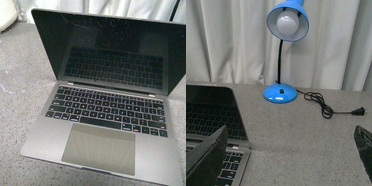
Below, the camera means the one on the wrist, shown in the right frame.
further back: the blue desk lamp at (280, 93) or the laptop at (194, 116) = blue desk lamp
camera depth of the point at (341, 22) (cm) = 54.7
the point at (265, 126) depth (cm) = 47.1
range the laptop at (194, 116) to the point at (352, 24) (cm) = 56.8
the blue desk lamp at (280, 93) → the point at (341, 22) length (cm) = 33.1
